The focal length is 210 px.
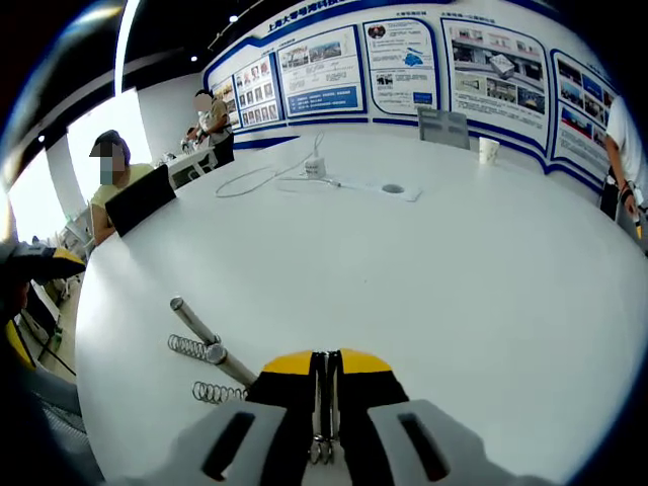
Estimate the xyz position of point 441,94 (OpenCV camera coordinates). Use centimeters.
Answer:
(98.4, -134.2, 127.0)

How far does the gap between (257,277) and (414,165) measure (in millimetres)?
451

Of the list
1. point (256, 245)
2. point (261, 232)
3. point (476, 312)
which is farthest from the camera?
point (261, 232)

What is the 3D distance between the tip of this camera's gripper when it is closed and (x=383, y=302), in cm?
6.9

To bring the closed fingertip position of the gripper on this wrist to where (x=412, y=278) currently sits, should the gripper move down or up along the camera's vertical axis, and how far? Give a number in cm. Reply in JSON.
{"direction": "up", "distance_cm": 3.4}

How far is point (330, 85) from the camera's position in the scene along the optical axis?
5.978ft

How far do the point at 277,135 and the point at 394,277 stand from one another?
10.398 feet

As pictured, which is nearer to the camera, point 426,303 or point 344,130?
point 426,303

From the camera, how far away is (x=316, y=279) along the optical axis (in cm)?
20.6

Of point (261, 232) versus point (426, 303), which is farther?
point (261, 232)

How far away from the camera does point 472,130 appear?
4.287ft

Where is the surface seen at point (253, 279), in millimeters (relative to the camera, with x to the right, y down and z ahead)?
(-78, 32, 214)

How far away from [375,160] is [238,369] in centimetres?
54.1

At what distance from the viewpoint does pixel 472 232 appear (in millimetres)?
237

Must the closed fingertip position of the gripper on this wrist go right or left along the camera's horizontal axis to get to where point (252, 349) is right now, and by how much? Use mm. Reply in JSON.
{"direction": "left", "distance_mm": 64}

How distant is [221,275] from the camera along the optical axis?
0.734 ft

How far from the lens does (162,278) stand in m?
0.229

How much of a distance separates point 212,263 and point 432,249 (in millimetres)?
269

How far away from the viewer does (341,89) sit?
5.882 feet

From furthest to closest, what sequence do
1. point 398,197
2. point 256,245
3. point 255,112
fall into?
point 255,112 → point 398,197 → point 256,245

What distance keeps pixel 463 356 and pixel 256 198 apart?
40.0cm

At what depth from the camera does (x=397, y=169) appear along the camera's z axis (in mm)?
444

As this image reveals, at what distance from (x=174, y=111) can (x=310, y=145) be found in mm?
4312

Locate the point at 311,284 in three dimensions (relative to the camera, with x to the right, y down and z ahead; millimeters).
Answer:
(-16, 33, 203)

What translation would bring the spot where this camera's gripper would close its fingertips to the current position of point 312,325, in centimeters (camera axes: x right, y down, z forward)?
(-1.7, 0.0, 4.0)

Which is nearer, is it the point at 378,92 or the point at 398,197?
the point at 398,197

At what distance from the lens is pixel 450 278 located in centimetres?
18.4
